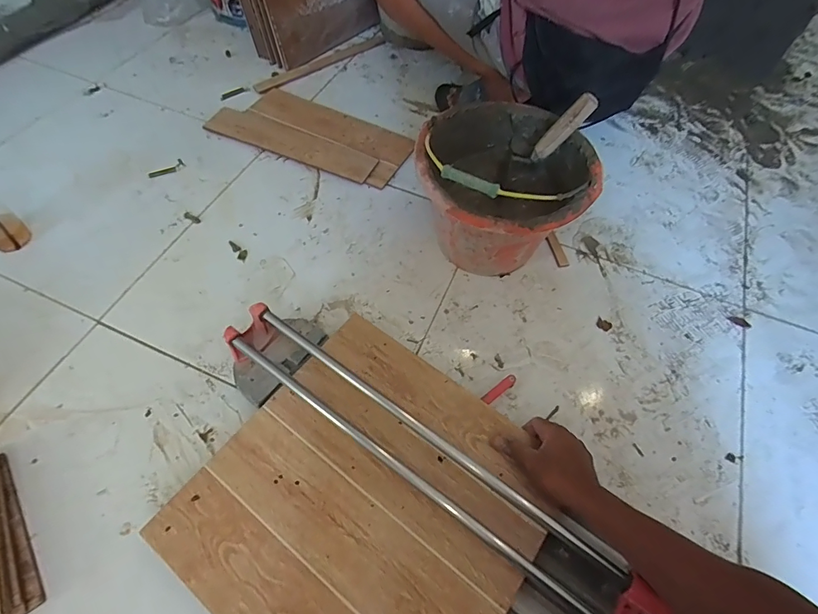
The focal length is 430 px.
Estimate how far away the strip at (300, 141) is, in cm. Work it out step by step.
Endpoints: (214, 114), (371, 170)
Physical span ≈ 36.0 cm
Span in the image = √((371 − 214)² + (170 − 114)²) = 167 px
Depth = focal length × physical span / span in the image = 430 × 36.0 / 167 = 92.7 cm
